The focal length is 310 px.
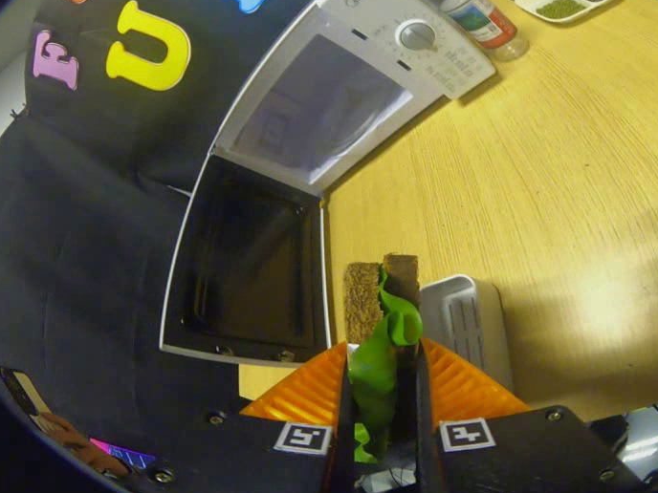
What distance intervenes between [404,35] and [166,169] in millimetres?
1044

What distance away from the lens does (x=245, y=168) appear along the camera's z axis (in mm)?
476

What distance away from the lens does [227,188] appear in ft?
1.452

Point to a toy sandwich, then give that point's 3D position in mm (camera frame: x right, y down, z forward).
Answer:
(382, 313), at (19, 30, 115)

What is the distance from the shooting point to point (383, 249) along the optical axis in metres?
0.409

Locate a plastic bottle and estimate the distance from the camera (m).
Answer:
[468, 8], 0.225 m

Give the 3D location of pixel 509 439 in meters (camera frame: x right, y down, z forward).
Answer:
(0.041, 0.058, 0.054)

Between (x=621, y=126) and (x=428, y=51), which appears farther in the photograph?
(x=428, y=51)

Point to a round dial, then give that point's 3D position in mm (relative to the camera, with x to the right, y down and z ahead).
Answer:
(418,37), at (84, -254, 251)

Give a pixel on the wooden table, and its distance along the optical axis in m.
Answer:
(606, 180), 0.180 m

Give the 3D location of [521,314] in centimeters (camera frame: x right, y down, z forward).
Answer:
(16.3, 7.3, 22.9)

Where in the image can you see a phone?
[27,394]

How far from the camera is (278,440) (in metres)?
0.066

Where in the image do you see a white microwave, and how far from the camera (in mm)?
(377, 69), 323 mm

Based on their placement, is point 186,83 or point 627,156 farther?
point 186,83

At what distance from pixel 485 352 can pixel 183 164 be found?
1.117 metres

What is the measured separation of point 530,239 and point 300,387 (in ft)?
0.796

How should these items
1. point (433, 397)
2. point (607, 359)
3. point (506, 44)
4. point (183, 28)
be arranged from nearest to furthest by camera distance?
point (433, 397) → point (607, 359) → point (506, 44) → point (183, 28)

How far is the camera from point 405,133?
1.436 ft

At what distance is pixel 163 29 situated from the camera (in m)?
0.513

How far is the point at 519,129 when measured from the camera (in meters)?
0.268

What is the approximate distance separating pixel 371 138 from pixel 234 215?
0.242 metres

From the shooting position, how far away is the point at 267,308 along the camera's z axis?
1.299 feet
